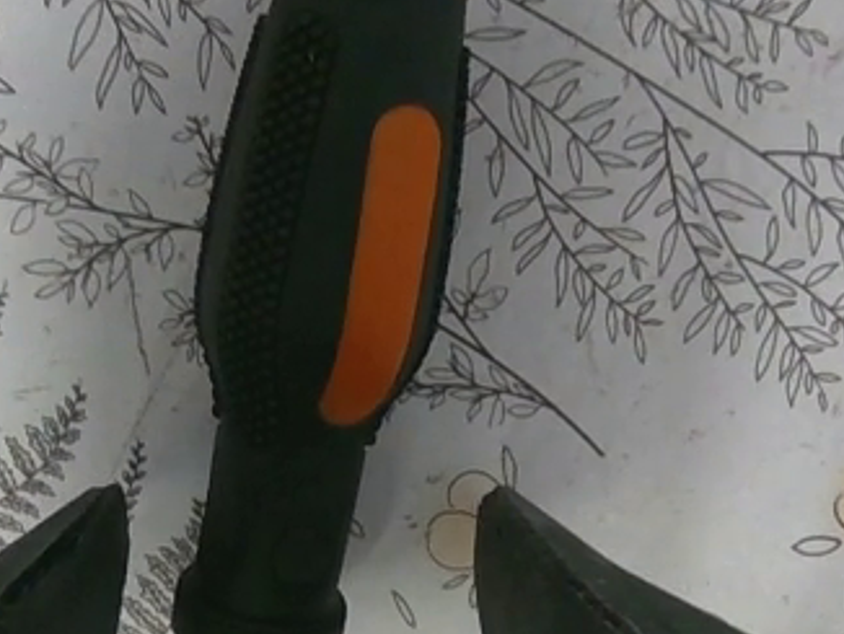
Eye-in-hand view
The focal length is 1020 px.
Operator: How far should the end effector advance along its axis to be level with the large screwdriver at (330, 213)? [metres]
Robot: 0.008 m.
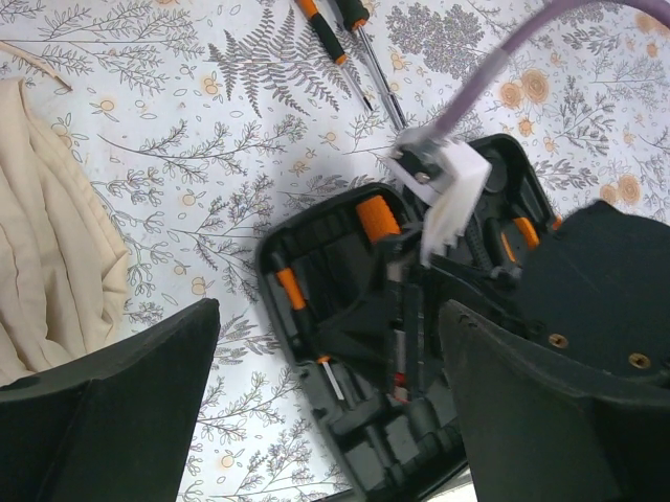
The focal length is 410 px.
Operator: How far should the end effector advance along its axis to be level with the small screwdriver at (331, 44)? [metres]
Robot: 0.293 m.
